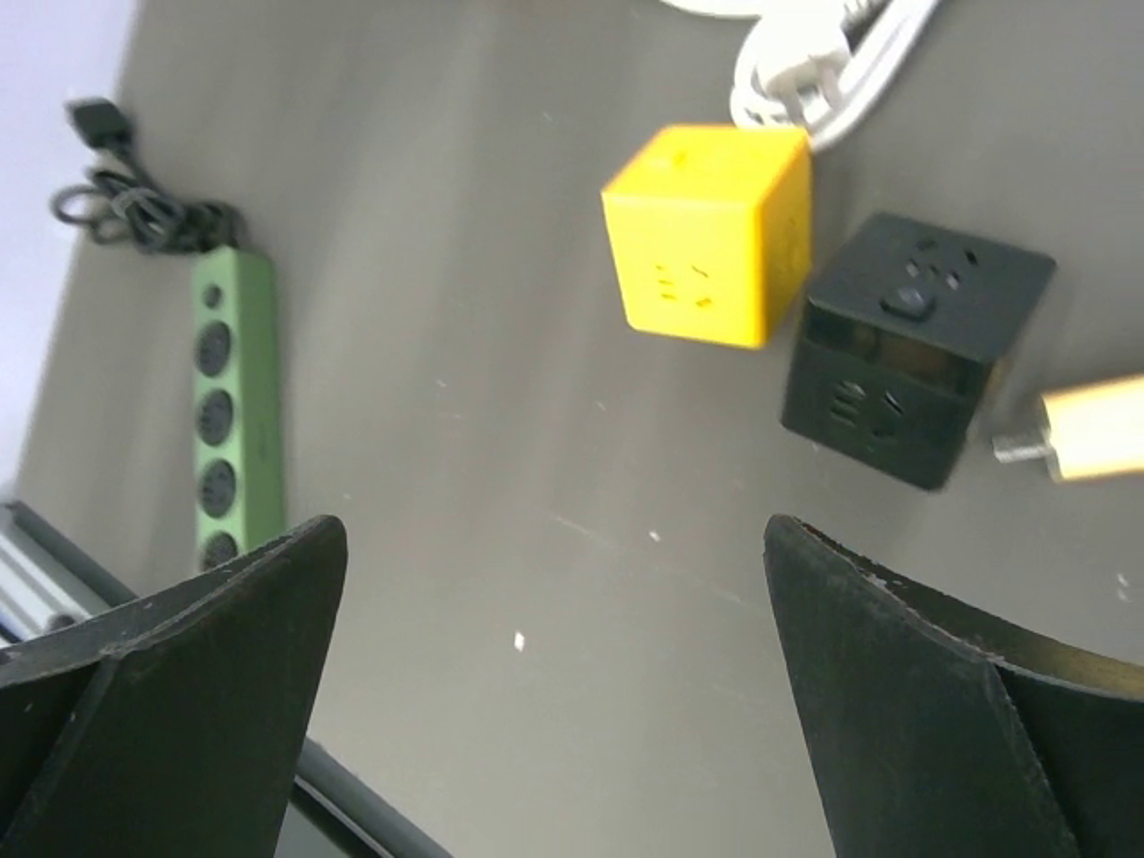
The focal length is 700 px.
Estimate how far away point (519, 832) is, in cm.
33.7
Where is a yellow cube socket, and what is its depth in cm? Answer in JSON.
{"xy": [708, 210], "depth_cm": 23.7}
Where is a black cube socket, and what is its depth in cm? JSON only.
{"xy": [916, 313], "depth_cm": 20.0}
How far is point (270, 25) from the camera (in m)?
0.502
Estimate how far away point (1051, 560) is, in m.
0.242
